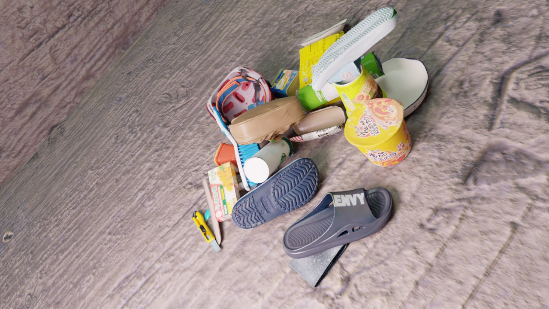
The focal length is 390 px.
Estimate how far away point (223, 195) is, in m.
1.10
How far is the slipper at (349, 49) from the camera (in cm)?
88.9
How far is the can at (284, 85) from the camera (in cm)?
129.1
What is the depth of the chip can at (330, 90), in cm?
106.4
